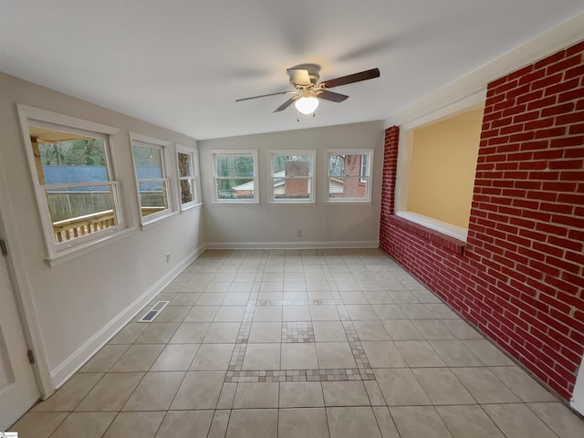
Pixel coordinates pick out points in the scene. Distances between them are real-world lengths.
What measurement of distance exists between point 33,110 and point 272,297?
261 centimetres

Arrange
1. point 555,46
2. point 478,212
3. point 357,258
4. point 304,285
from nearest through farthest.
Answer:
point 555,46 < point 478,212 < point 304,285 < point 357,258

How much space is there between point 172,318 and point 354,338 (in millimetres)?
1896

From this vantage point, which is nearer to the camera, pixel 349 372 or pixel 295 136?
pixel 349 372

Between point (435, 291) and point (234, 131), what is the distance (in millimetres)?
3809

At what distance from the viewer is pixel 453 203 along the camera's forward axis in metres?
4.36

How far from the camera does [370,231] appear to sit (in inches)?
186

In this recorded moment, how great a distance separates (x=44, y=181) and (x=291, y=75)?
2.00 meters

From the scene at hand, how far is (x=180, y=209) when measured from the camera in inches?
146

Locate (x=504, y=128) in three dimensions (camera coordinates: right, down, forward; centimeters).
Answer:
(177, -76, 197)

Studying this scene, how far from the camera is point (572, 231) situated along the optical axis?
1.49 meters

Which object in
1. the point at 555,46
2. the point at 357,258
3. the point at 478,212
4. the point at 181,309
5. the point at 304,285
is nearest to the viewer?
the point at 555,46

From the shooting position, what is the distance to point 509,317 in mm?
1939

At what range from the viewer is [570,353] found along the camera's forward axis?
59.7 inches

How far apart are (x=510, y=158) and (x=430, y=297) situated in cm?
173

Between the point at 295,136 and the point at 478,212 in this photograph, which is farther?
the point at 295,136

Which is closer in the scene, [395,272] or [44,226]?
[44,226]

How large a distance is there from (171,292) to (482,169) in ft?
12.3

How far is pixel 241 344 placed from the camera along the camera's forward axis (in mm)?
2119

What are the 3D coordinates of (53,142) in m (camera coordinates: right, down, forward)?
(-1.87, -0.60, 1.85)

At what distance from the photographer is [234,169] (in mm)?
4637

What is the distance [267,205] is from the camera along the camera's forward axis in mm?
4672

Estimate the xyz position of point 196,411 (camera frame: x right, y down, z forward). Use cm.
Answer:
(-62, 125, 153)
